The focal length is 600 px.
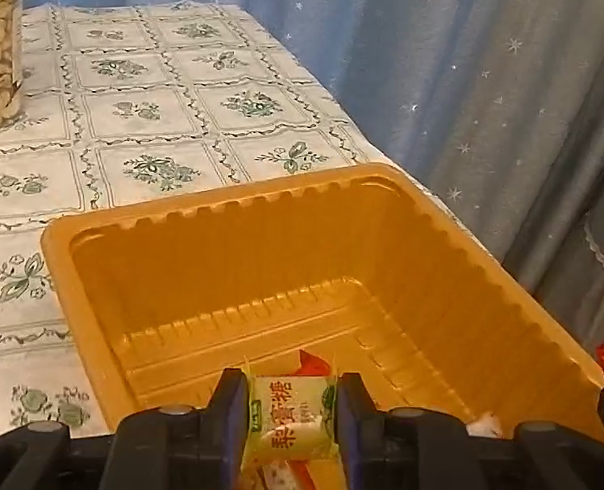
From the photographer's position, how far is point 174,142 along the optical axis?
0.45 meters

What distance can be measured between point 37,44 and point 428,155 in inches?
35.08

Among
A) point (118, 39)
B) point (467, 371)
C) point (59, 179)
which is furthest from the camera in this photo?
point (118, 39)

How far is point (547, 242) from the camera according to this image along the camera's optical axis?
1341 millimetres

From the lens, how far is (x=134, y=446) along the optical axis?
0.09m

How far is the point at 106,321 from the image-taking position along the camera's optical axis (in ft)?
0.94

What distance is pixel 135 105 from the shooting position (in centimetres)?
47.7

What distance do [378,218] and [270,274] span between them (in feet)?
0.24

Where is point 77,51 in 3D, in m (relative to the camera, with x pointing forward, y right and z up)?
(0.538, -0.218, 0.188)

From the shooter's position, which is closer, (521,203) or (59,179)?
(59,179)

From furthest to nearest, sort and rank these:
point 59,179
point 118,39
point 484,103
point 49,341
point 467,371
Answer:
1. point 484,103
2. point 118,39
3. point 59,179
4. point 467,371
5. point 49,341

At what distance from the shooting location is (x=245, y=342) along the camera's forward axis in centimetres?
31.8

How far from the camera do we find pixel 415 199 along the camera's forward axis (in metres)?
0.34

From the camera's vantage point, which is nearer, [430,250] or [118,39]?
[430,250]

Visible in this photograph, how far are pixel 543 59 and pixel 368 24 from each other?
1.448 ft

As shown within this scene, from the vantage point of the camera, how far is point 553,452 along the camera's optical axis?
8.5cm

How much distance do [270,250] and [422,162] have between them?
974 millimetres

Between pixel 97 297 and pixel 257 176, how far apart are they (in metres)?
0.18

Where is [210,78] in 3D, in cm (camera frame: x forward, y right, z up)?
(53.7, -8.5, 15.3)

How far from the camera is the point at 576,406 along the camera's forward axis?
0.26 meters

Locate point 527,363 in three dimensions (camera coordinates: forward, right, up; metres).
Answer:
(0.287, 0.114, -0.060)

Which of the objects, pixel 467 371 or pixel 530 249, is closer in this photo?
pixel 467 371

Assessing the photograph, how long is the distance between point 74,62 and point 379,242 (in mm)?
345
